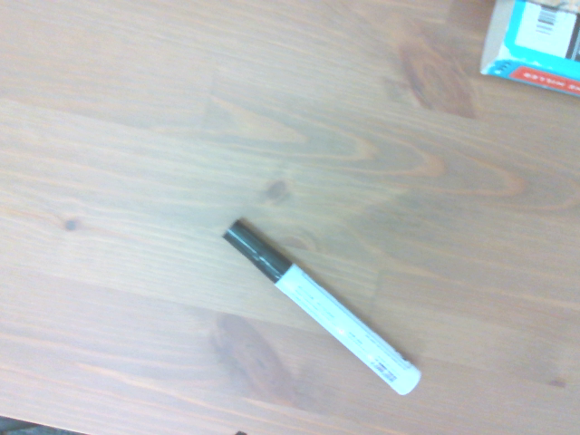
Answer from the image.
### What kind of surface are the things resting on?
They are resting on a brown wooden surface with visible grain and knots.

### Where along the depth axis is the marker at (322, 309), counting from the camera? Tell me briefly.
About 0.288 m from the camera.

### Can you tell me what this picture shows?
It shows a white marker with a black cap lying on a wooden surface, with part of a blue, white and red box in the top right corner.

### Using depth, how far is the surface at (228, 268) from the marker at (322, 309)? Tell me briefly.
Close to 0.056 m.

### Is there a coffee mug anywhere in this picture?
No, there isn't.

